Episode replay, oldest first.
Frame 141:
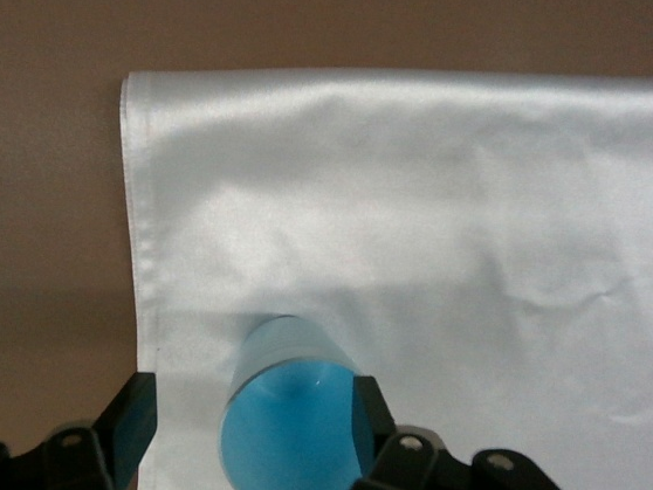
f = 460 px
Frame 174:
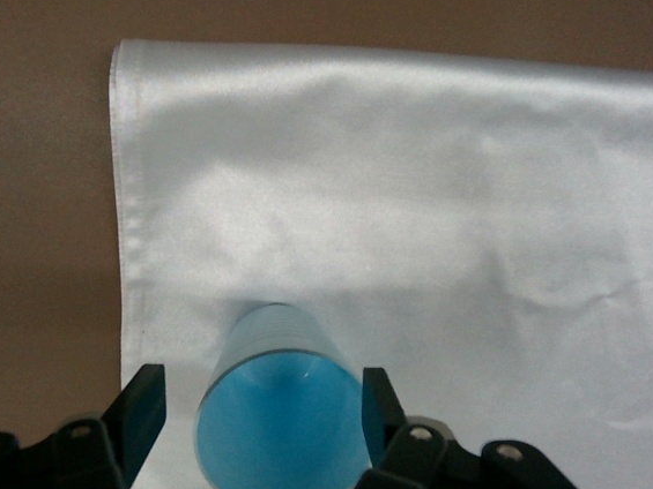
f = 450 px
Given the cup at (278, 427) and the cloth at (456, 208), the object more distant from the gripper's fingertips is the cloth.
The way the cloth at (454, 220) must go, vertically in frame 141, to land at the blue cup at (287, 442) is down.
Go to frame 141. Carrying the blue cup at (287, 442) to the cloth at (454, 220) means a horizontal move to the right in the frame.
